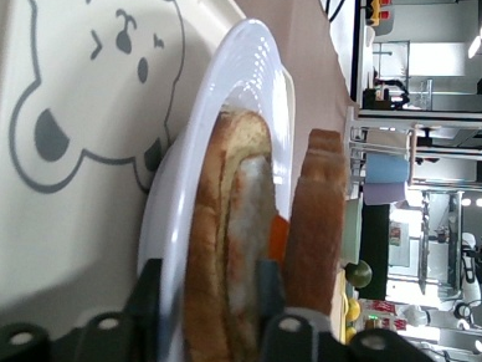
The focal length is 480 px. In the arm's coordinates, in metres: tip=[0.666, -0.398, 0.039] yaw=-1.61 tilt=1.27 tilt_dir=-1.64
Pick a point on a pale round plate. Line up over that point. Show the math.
Pale round plate: pixel (241, 66)
Spot straight below the gripper: (209, 303)
Offset right in the image ≈ 0.059 m
Offset up in the image ≈ 0.079 m
Image right, in the arm's axes = (cos(yaw), sin(yaw)) = (cos(-1.61), sin(-1.61)) = (-0.039, -0.999)
Image up, in the arm's axes = (-sin(yaw), cos(yaw)) = (0.999, -0.039)
Move = offset right * image right + offset up * image up = 0.059 * (-0.039, -0.999) + 0.079 * (0.999, -0.039) = (0.077, -0.062) m
Goal = tip + move = (0.666, -0.398) + (0.077, -0.062) = (0.743, -0.460) m
Distance to move = sqrt(0.077^2 + (-0.062)^2) = 0.099 m
Lined up before moving (within 0.02 m)? 0.099 >= 0.02, so no
